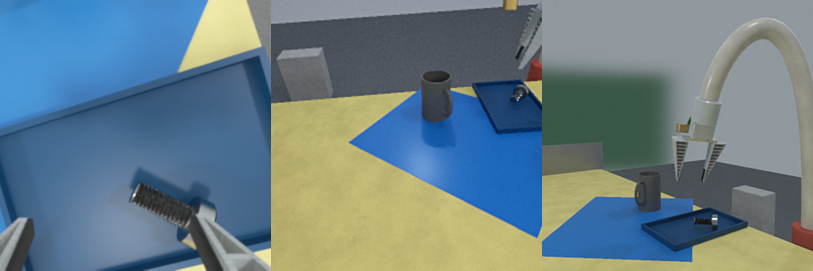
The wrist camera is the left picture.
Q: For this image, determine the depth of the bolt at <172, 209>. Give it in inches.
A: 8.8
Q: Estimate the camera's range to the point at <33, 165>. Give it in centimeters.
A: 24.6
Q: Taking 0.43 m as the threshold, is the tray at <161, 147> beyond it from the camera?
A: No
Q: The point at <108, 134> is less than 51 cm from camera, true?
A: Yes
